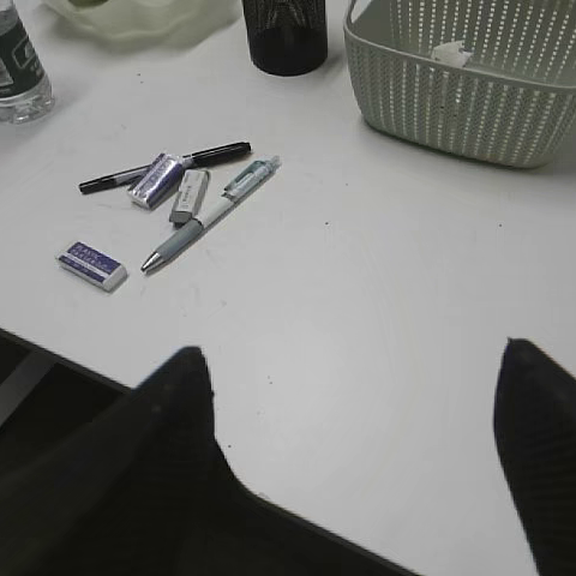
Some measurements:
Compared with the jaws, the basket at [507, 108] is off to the right.
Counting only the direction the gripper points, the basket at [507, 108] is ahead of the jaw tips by 33.7 cm.
